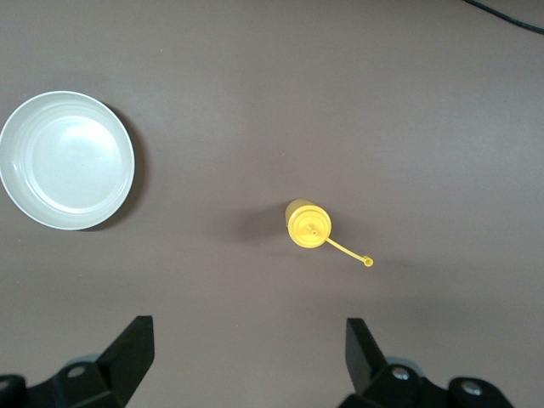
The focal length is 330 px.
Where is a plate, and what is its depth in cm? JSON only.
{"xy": [66, 153], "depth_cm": 48.7}
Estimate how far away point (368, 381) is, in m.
0.113
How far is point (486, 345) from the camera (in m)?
0.518
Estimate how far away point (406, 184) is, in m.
0.494
